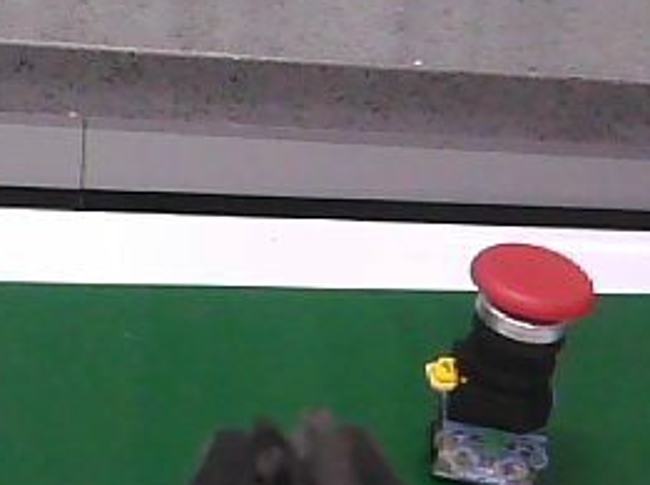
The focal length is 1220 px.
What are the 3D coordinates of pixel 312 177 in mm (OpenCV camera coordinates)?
(-7, -36, 668)

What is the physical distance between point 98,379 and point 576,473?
0.539ft

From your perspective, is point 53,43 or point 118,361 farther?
point 53,43

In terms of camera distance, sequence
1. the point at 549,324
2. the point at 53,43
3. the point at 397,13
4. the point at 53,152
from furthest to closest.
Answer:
the point at 397,13, the point at 53,152, the point at 53,43, the point at 549,324

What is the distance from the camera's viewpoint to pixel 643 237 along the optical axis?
2.297ft

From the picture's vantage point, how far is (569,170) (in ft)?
2.249

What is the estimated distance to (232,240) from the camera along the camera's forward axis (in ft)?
2.108

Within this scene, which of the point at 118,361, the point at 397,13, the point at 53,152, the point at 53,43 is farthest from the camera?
the point at 397,13

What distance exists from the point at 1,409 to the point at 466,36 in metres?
0.377

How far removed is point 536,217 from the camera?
0.704m

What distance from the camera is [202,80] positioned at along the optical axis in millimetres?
617

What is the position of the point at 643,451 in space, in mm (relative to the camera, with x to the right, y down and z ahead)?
(109, 71, 423)

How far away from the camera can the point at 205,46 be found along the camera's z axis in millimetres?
618

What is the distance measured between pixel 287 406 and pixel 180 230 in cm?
24.2

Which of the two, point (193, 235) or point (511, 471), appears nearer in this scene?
point (511, 471)

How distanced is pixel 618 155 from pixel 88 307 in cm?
34.5

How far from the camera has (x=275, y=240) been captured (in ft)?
2.126

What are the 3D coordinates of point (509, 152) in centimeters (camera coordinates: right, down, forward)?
(10.1, -4.9, 67.1)

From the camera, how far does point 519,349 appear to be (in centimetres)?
38.1

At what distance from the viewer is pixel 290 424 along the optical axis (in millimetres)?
413

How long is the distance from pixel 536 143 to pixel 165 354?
0.984 ft

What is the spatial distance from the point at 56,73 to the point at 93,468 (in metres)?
0.278

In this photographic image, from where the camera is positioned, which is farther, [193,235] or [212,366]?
[193,235]
